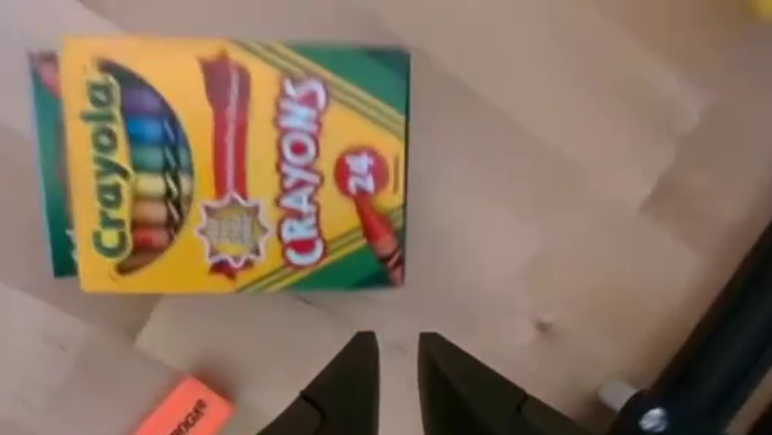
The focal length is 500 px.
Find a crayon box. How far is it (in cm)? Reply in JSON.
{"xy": [234, 137], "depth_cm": 13.7}
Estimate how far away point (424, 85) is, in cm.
16.8
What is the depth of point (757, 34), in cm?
17.8
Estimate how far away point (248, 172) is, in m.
0.14
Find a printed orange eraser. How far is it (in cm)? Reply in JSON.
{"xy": [174, 434], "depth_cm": 17.2}
